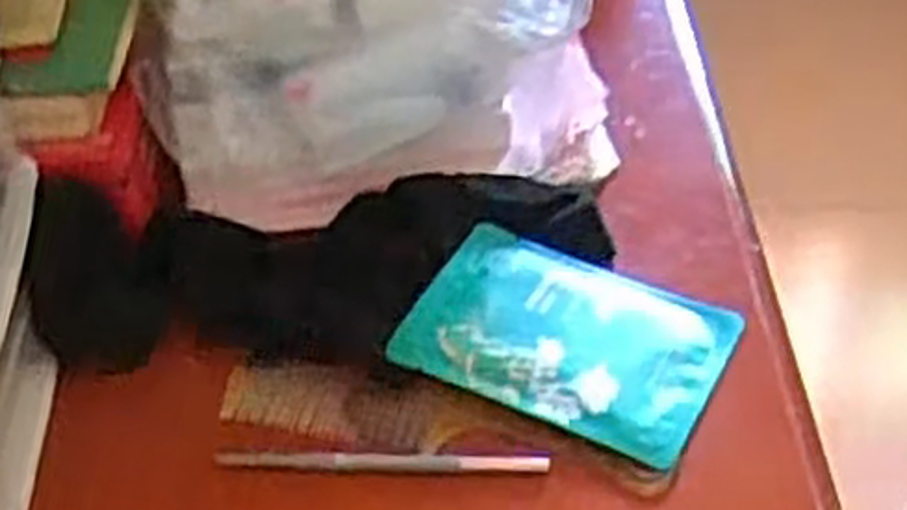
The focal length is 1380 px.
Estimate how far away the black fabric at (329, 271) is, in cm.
67.6
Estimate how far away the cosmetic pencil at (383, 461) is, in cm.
61.6
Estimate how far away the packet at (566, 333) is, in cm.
66.5
